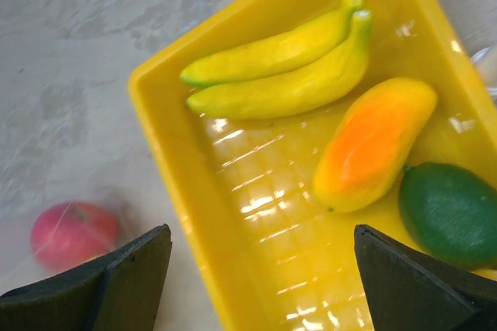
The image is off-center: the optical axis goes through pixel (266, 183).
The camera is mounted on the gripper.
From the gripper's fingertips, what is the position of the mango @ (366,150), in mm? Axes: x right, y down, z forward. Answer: (75, -50, 88)
